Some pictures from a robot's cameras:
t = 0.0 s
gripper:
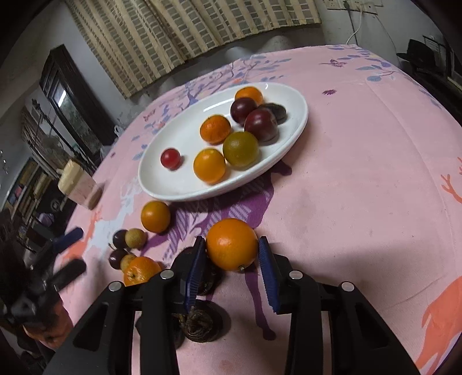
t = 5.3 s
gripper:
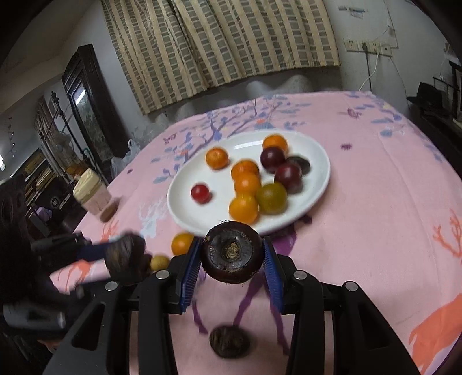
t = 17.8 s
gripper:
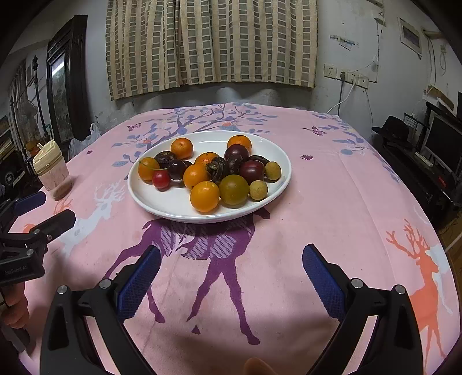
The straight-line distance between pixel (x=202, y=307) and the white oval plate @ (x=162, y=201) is 154 mm.
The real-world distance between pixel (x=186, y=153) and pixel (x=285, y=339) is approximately 318 mm.
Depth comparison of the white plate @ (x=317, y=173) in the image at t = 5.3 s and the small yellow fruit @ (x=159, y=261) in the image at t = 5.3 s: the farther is the white plate.
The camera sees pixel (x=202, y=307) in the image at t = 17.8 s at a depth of 138 mm.
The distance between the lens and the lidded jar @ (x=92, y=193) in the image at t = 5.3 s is 316 mm.
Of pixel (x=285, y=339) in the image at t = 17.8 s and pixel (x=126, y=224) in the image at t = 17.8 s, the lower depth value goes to pixel (x=285, y=339) in the image at t = 17.8 s.
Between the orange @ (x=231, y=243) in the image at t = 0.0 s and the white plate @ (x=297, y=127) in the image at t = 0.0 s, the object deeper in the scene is the white plate.
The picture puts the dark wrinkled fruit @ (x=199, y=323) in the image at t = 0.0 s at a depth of 101 mm.
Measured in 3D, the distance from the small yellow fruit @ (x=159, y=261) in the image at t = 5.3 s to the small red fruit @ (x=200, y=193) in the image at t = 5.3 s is 116 mm.
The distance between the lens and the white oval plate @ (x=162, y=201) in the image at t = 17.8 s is 238 mm.
